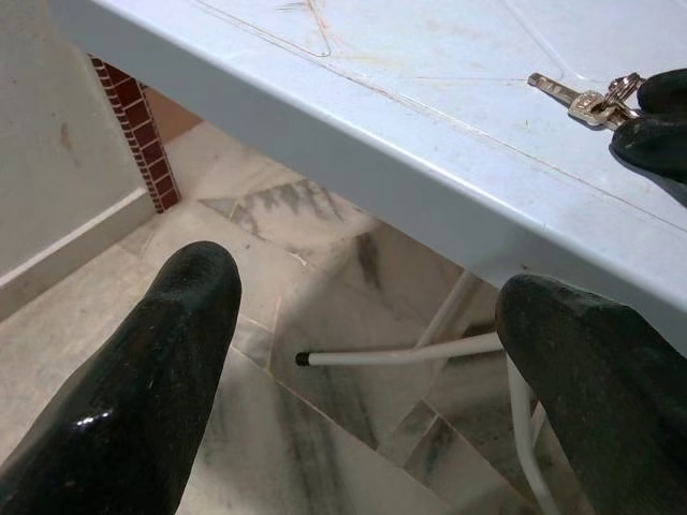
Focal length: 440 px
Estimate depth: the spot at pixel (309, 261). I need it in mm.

996 millimeters

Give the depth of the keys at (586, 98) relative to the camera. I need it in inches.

8 inches

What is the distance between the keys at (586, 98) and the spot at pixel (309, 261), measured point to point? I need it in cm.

83 centimeters

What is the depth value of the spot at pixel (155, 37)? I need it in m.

0.22 meters

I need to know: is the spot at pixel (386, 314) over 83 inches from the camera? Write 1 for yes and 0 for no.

0

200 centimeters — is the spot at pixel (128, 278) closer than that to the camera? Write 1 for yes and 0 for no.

1

